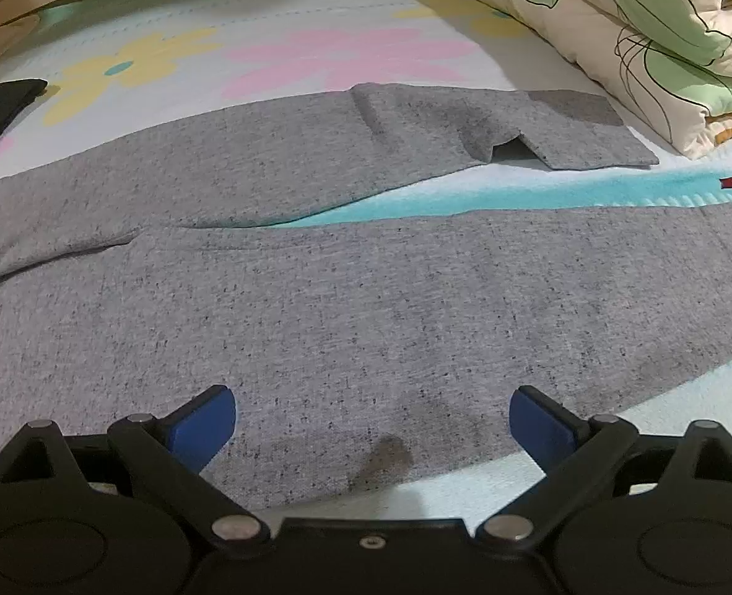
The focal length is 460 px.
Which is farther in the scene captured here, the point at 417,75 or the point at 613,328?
the point at 417,75

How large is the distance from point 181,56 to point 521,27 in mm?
437

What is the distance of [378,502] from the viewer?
0.174 meters

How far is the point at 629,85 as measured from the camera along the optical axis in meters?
0.341

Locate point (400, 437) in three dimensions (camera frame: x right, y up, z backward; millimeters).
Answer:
(15, -60, -192)

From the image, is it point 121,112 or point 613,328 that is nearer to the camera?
point 613,328

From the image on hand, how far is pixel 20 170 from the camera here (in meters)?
0.372

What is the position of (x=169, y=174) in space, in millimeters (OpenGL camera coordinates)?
(-155, 96, -330)

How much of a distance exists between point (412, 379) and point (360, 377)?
0.93 inches

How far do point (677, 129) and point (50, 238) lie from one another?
51.8cm

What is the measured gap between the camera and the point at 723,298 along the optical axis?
9.03 inches

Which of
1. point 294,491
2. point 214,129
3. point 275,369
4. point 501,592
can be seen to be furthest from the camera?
point 214,129

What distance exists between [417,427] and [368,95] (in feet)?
0.972

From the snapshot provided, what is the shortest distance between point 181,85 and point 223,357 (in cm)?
36.4

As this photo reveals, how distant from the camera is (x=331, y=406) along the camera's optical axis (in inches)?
7.96

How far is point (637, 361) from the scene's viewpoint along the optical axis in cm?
20.9

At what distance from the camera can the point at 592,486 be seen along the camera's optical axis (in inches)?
2.58

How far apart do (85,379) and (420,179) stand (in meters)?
0.243

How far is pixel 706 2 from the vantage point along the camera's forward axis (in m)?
0.207

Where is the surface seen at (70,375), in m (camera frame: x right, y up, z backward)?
(-0.162, -0.042, -0.213)

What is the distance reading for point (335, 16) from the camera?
1.765 feet

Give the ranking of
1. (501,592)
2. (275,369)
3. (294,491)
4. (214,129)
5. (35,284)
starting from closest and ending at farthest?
(501,592), (294,491), (275,369), (35,284), (214,129)

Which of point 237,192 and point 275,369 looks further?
point 237,192
